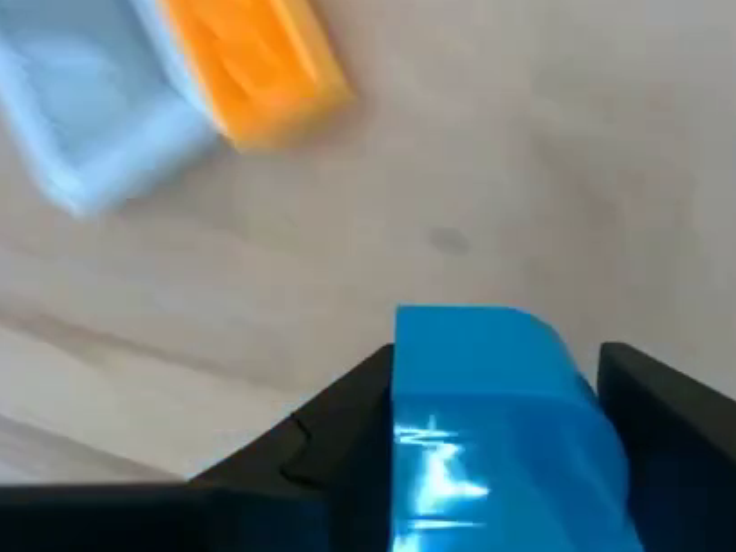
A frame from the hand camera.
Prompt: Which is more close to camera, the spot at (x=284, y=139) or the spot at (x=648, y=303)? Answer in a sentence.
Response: The spot at (x=648, y=303) sits closer.

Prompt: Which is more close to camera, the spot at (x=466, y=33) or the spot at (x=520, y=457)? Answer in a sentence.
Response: The spot at (x=520, y=457) sits closer.

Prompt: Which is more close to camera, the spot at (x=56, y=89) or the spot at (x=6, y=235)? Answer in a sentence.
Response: The spot at (x=56, y=89) sits closer.

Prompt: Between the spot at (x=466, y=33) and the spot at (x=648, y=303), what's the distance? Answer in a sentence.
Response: My estimate is 3.6 in.

